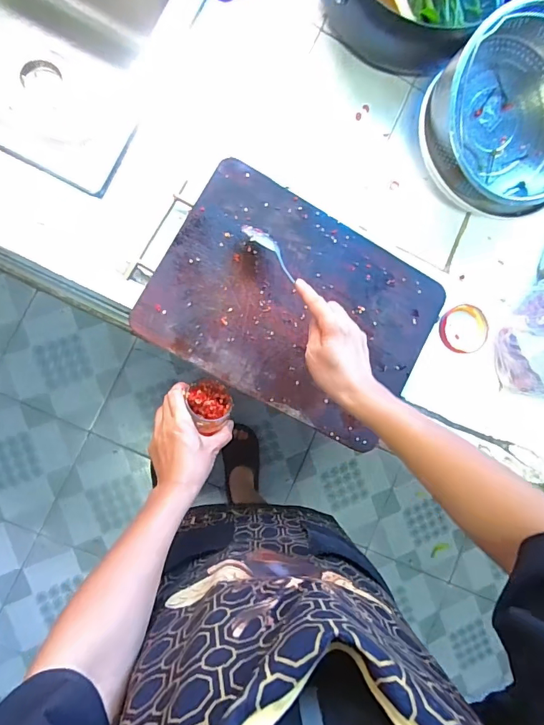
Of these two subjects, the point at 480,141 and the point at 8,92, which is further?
the point at 8,92

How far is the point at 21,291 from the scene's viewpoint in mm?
1217

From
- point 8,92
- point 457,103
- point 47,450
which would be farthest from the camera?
point 47,450

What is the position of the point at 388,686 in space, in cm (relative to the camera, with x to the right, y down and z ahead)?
(5.5, 15.3, 20.5)

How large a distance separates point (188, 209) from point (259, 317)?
0.16 meters

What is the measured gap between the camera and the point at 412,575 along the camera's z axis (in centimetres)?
143.4

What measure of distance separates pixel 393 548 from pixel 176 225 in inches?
51.98

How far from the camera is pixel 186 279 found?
52.9cm

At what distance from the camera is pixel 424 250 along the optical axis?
61.1cm

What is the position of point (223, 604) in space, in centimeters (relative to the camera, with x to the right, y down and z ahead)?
(-3.8, 18.5, 33.2)

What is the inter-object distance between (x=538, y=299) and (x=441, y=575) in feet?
3.65

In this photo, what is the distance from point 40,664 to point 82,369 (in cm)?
105.5

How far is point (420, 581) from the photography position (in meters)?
1.42

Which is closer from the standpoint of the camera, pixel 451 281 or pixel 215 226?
pixel 215 226

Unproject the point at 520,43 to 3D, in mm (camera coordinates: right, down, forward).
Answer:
(310, -398, 540)

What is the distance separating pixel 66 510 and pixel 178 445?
3.041 ft

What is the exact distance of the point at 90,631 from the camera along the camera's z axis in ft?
1.08

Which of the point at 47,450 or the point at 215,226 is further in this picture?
the point at 47,450

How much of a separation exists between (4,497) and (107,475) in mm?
273

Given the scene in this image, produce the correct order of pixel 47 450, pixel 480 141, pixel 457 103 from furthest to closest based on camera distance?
pixel 47 450
pixel 480 141
pixel 457 103

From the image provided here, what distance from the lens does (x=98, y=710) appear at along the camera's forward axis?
289 millimetres

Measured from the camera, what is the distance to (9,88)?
28.60 inches

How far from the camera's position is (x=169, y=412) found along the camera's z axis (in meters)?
0.53
